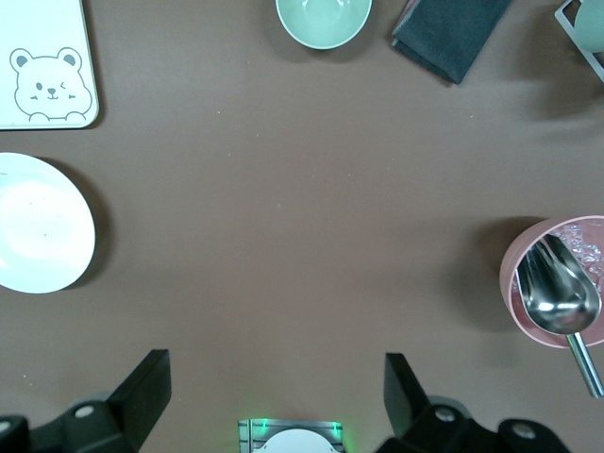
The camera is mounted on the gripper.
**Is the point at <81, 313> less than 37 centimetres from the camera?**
No.

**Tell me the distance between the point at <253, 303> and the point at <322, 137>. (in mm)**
About 298 millimetres.

